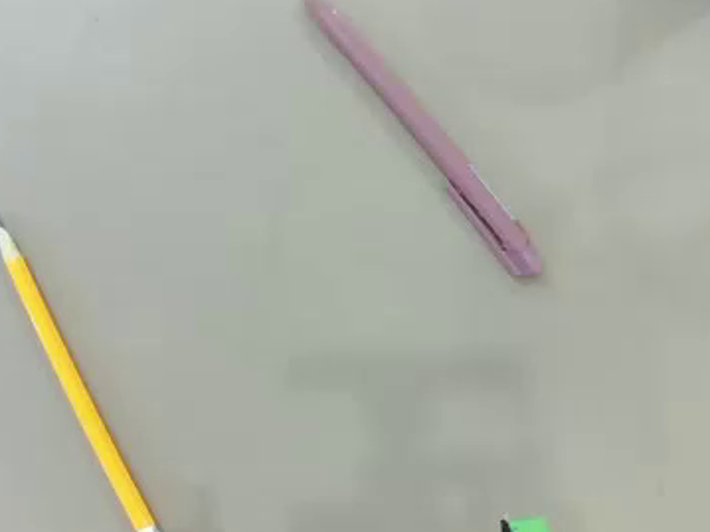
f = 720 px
Compute the depth of the spot at pixel (275, 145) in camera coordinates.
[a] 44.3 cm
[b] 26.9 cm
[b] 26.9 cm
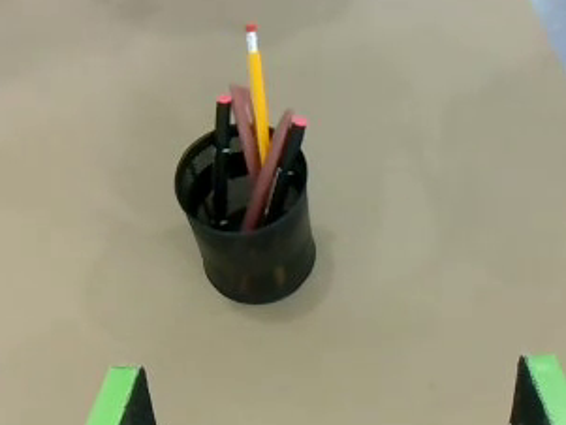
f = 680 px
Compute the depth of the spot at pixel (219, 393) in camera coordinates.
[a] 20.6 cm
[b] 203.8 cm
[c] 95.0 cm
[d] 44.3 cm
[d] 44.3 cm
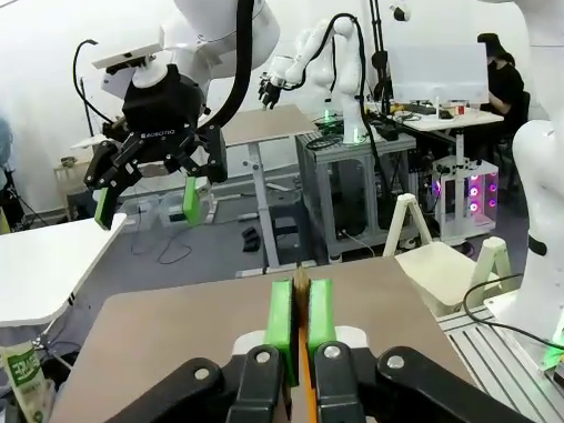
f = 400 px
Compute the depth of the spot at pixel (283, 220) in camera coordinates.
[a] 276.1 cm
[b] 128.7 cm
[a] 276.1 cm
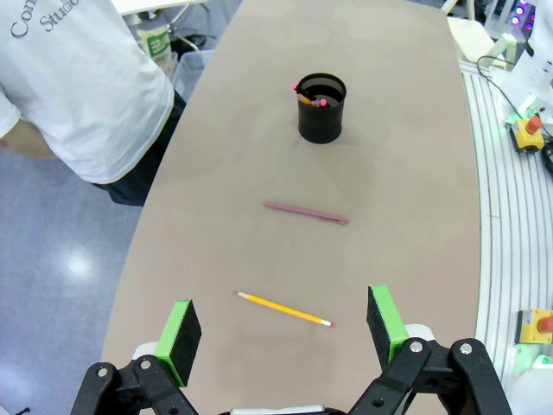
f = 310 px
Compute the depth of the spot at pixel (482, 56) in camera coordinates.
[a] 137.9 cm
[b] 78.8 cm
[b] 78.8 cm
